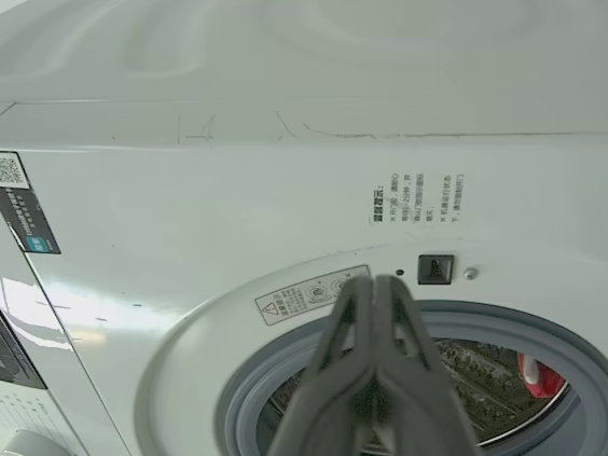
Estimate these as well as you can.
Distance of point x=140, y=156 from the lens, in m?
approx. 0.279 meters

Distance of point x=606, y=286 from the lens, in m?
approx. 0.321 meters

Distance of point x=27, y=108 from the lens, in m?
approx. 0.318 meters

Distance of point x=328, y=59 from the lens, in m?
approx. 0.367 meters

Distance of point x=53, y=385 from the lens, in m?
approx. 0.408 meters

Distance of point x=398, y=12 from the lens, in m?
approx. 0.469 meters

